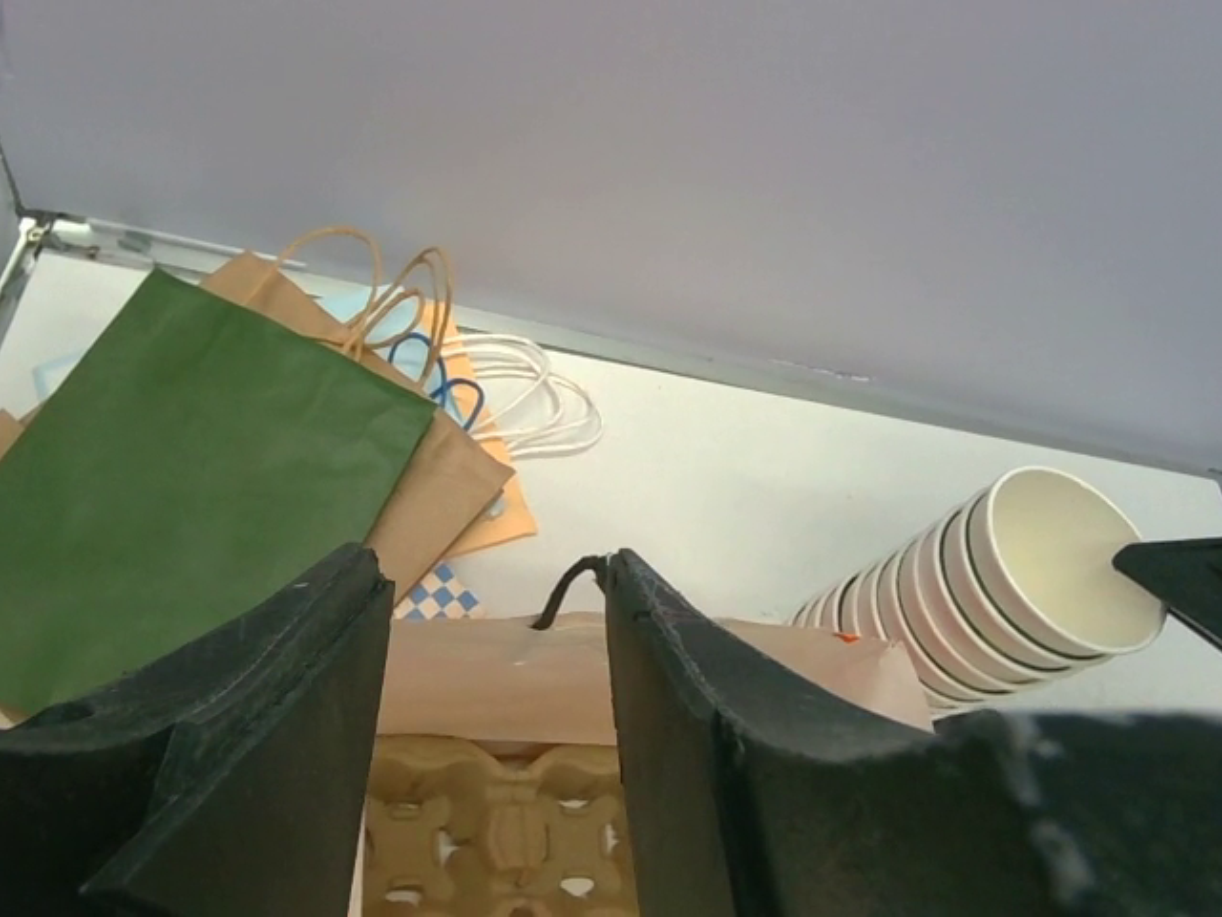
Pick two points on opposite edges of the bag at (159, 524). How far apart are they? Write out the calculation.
Real span ≈ 26.6 cm
Edges: (12, 707), (309, 340)
Apparent span = √((309 - 12)² + (707 - 340)²) = 472 px
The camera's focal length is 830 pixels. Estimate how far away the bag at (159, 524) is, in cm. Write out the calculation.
Depth = focal length × real span / apparent span = 830 × 26.6 / 472 = 46.8 cm
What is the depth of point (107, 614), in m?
0.456
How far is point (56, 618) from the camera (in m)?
0.451
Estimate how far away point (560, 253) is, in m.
0.629
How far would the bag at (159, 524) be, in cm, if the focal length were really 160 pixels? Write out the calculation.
Depth = focal length × real span / apparent span = 160 × 26.6 / 472 = 9.0 cm
